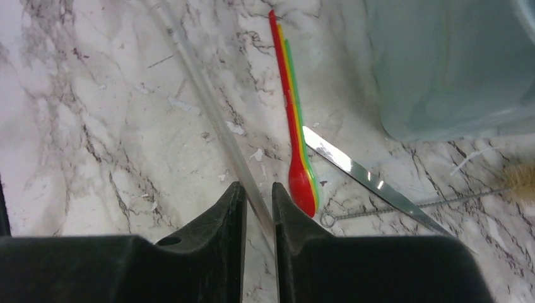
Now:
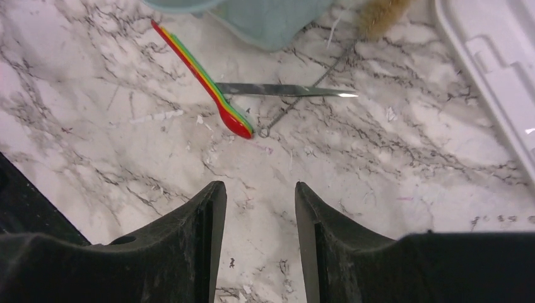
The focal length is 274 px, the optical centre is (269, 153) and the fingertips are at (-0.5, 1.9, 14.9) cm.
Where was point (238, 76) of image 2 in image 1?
[335, 137]
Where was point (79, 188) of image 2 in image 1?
[44, 133]
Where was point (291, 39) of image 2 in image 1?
[419, 139]
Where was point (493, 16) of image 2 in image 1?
out of view
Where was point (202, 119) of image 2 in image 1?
[261, 155]
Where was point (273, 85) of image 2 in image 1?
[371, 174]
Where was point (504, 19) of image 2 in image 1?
out of view
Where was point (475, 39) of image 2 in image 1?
out of view
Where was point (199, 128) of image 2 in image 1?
[251, 164]
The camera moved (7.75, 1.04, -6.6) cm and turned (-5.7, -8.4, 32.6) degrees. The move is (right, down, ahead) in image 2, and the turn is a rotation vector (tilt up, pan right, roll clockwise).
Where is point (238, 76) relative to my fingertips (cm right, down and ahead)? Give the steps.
Match in image 1: (335, 137)
Lens distortion: small
With the camera's turn undone = (335, 137) rotated by (5.7, 8.4, -32.6) degrees = (350, 63)
Disparity in x = 350 - 238 = 112 px
Pixels from centre = 350 - 269 = 81 px
Depth = (focal length * move right - pixels from centre * move ahead) / disparity = (274 * 7.75 - 81 * (-6.6)) / 112 = (2123.5 - (-534.6)) / 112 = 2658.1 / 112 = 23.7 cm
Right of the camera = (x - centre x) * depth / focal length = (238 - 269) * 23.7 / 274 = -2.7 cm
Down from the camera = (y - centre y) * depth / focal length = (76 - 153) * 23.7 / 274 = -6.7 cm
Offset = (right, down, depth) - fingertips = (-2.7, -6.7, 23.7) - (-0.5, 1.9, 14.9) = (-2.2, -8.6, 8.8) cm
Between the fingers? no
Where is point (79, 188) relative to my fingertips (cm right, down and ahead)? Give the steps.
Match in image 1: (44, 133)
Lens distortion: small
With the camera's turn undone = (44, 133) rotated by (5.7, 8.4, -32.6) degrees = (119, 212)
Disparity in x = 119 - 79 = 40 px
Pixels from centre = 119 - 269 = -150 px
Depth = (focal length * move right - pixels from centre * move ahead) / disparity = (274 * 7.75 - (-150) * (-6.6)) / 40 = (2123.5 - 990) / 40 = 1133.5 / 40 = 28.3 cm
Right of the camera ≈ -19.8 cm
Down from the camera ≈ 3.7 cm
Offset = (right, down, depth) - fingertips = (-19.8, 3.7, 28.3) - (-0.5, 1.9, 14.9) = (-19.3, 1.8, 13.4) cm
Between the fingers? no
